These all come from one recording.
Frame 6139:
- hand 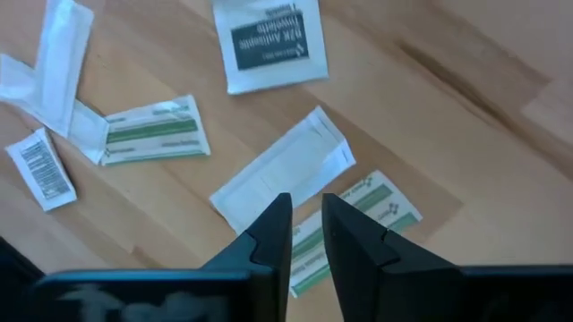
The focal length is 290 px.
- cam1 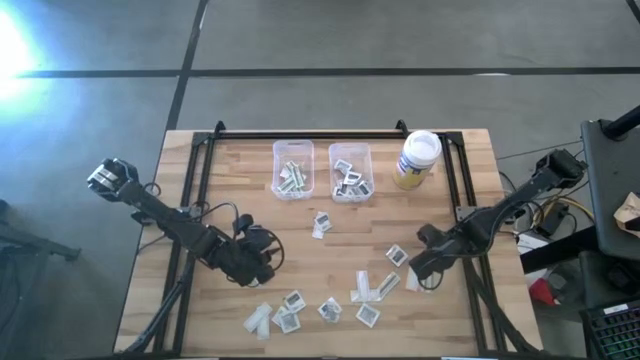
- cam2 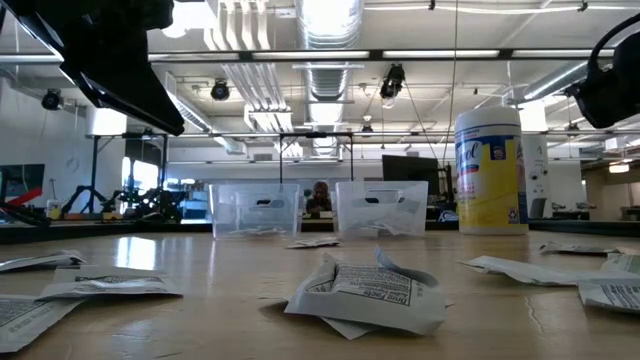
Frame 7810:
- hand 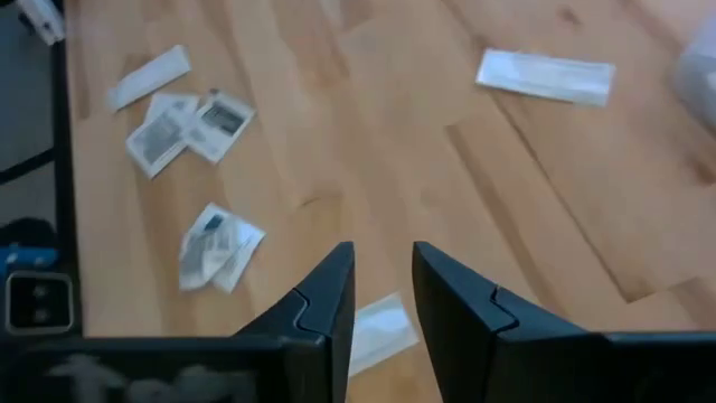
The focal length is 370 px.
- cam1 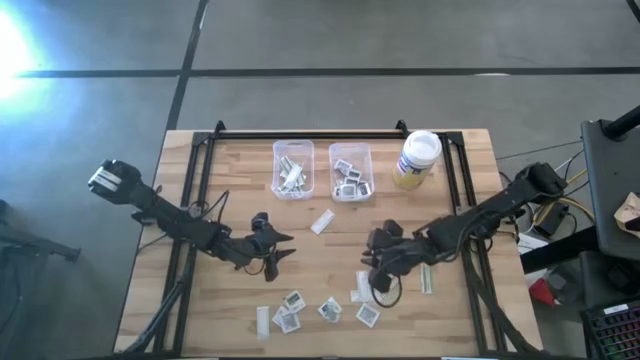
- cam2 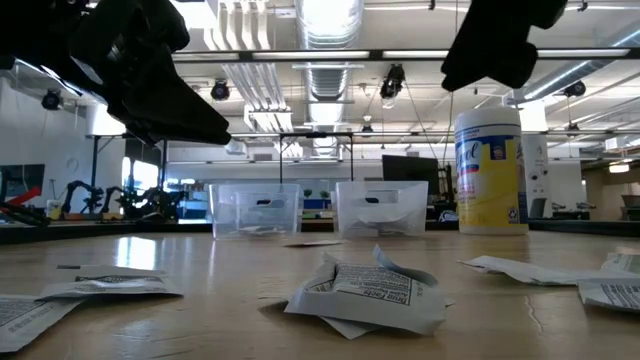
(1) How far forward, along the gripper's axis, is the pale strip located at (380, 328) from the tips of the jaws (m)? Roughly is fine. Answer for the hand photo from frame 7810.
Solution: around 0.09 m
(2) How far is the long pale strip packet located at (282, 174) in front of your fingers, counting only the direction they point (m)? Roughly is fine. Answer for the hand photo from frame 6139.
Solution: around 0.05 m
